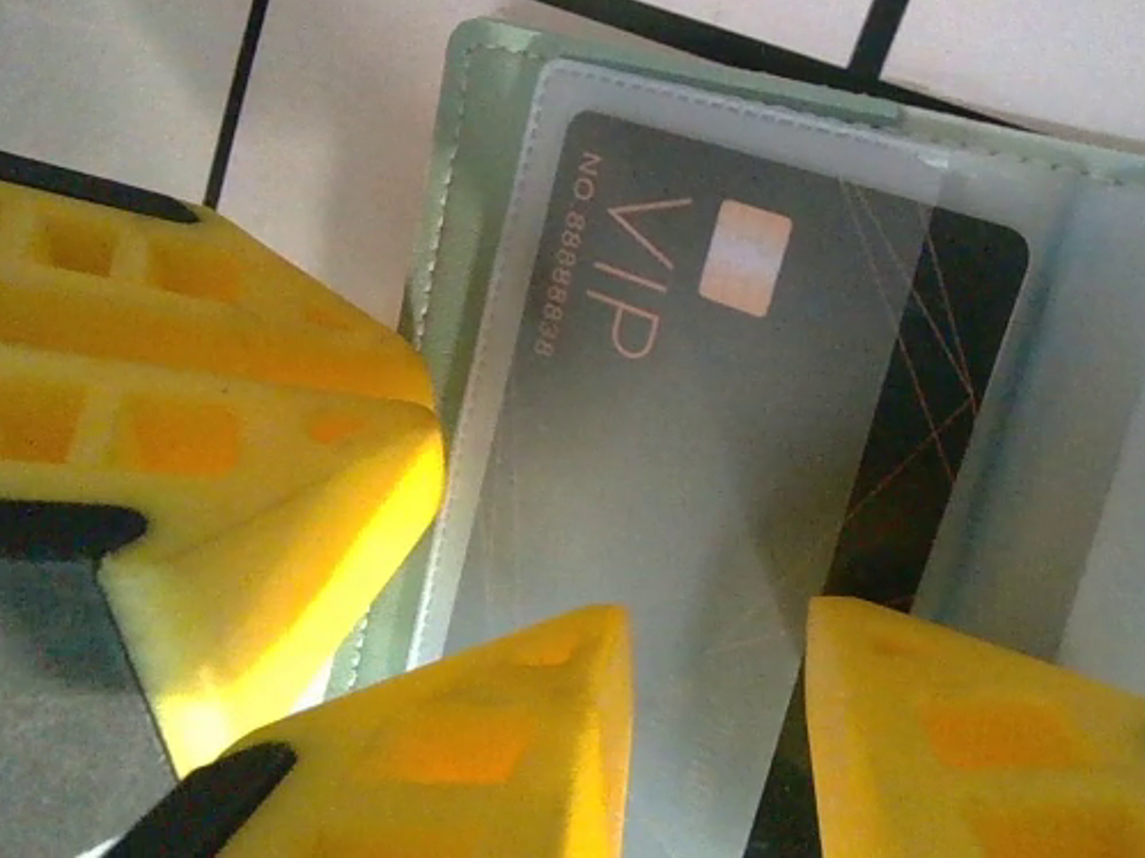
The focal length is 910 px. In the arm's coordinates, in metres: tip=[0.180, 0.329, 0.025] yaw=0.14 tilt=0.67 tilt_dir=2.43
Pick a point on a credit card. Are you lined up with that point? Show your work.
Credit card: pixel (760, 340)
Going straight down, the gripper lands at: (734, 639)
Gap right in the picture ≈ 0.004 m
Gap up in the picture ≈ 0.032 m
Picture right, in the arm's axes = (cos(yaw), sin(yaw)) = (cos(0.14), sin(0.14)) = (0.990, 0.140)
Picture up, in the arm's axes = (-sin(yaw), cos(yaw)) = (-0.140, 0.990)
Move = gap right × picture right + gap up × picture up = 0.004 × (0.990, 0.140) + 0.032 × (-0.140, 0.990) = (-0.001, 0.032) m
Goal = tip + move = (0.180, 0.329) + (-0.001, 0.032) = (0.179, 0.361) m
Length of the move = √((-0.001)² + 0.032²) = 0.032 m
Lined up (within 0.02 m)? 0.032 ≥ 0.02, so no
